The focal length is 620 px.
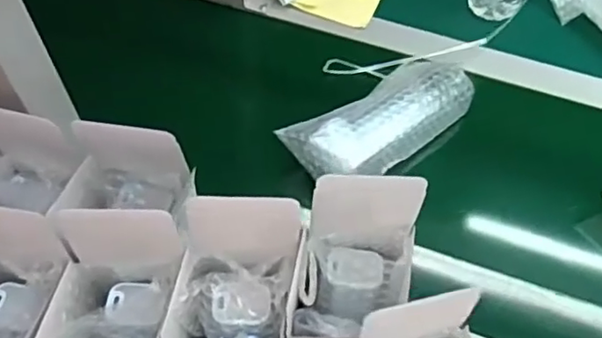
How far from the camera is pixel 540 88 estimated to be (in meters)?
0.723

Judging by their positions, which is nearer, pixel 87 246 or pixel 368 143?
pixel 87 246

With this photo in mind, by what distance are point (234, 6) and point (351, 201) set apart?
446 millimetres

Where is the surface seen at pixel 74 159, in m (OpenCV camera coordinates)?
(-0.165, -0.007, 0.447)

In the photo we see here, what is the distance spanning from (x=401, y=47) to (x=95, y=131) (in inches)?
17.69

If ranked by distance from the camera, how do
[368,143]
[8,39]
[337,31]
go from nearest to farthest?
[8,39]
[368,143]
[337,31]

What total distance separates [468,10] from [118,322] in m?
0.584

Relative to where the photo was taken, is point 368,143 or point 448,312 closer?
point 448,312

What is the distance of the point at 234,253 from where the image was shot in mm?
414

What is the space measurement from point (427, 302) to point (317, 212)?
3.48 inches

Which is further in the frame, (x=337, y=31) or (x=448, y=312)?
(x=337, y=31)

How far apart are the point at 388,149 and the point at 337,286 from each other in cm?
22.3

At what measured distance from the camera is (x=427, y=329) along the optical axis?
38.2cm

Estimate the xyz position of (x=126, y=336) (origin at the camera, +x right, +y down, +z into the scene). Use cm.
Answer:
(-11.5, 11.0, 41.1)

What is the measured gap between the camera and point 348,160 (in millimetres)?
602

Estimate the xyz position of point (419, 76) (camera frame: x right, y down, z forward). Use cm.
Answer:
(12.7, -10.0, 66.0)

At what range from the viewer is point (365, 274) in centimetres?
41.2

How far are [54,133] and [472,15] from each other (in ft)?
1.853

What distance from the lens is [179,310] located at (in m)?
0.392

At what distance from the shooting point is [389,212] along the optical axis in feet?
1.321

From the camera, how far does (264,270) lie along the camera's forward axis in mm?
416

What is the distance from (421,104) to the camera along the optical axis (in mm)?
637

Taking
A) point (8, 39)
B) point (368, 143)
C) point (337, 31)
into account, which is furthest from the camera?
point (337, 31)
